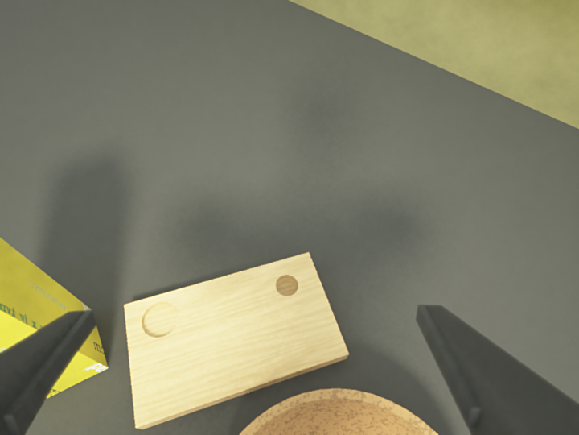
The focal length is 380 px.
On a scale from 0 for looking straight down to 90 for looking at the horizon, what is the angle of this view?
33 degrees
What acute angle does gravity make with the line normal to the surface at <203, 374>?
0 degrees
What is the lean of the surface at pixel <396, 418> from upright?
10 degrees
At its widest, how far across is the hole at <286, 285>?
17 mm
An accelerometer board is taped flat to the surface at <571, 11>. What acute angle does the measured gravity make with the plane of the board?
0 degrees
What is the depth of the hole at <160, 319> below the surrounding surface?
5 mm
